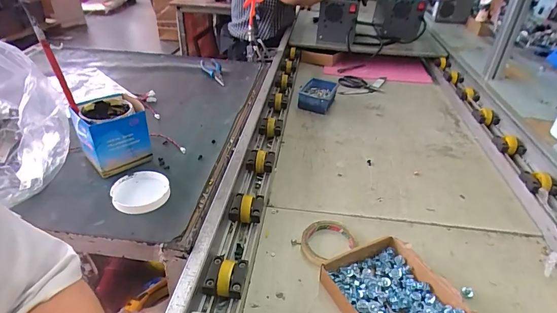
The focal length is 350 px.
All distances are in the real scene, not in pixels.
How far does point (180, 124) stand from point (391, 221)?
0.487 meters

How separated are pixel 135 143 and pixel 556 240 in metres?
0.738

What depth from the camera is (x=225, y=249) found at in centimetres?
54.0

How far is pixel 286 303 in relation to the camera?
50.1 cm

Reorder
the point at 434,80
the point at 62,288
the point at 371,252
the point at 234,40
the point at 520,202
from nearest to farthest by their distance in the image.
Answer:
the point at 62,288
the point at 371,252
the point at 520,202
the point at 434,80
the point at 234,40

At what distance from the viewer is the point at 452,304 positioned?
1.566ft

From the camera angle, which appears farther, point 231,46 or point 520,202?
point 231,46

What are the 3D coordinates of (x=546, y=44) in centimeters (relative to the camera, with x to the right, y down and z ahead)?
(100.3, -42.1, 130.1)

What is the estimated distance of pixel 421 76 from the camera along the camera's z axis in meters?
1.316

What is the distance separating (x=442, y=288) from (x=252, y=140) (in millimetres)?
484

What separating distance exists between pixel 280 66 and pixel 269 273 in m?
0.809

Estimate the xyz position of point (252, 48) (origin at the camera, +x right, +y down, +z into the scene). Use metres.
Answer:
(-0.084, -0.354, 1.137)

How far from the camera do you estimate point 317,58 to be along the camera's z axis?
130.5cm

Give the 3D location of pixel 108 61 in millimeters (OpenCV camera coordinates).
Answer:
(-519, -292, 1062)

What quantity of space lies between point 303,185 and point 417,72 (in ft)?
2.795

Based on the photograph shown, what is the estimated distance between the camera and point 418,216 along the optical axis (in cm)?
66.1

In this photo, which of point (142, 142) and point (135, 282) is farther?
point (135, 282)

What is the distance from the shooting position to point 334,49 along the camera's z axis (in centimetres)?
129.7

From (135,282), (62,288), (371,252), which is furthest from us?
(135,282)

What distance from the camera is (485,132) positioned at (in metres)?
0.898

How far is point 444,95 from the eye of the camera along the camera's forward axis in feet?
3.755

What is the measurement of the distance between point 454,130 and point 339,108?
0.326 metres
